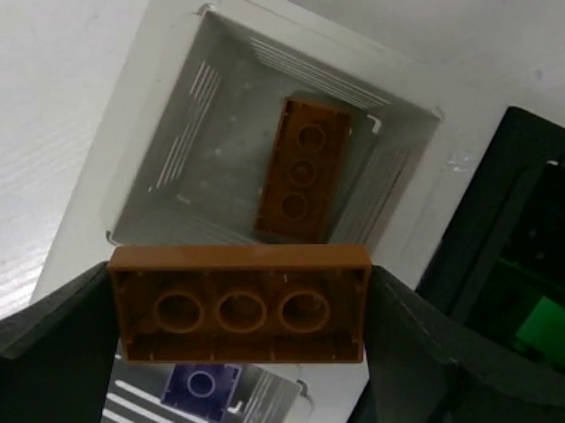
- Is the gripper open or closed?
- The gripper is closed around a brick.
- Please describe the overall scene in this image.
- A gripper holds an orange-brown toy brick, with its hollow underside visible, above a pale container with compartments. Another orange-brown brick lies in one compartment, and a purple brick lies in another. A dark object with a green area is visible at the right side.
- depth from camera for the purple lego at pixel (203, 386)
- about 26.5 cm
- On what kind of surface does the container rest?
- A white, table-like surface
- Can you tell how far the point at pixel (552, 332) is from the camera?
- about 22.1 cm
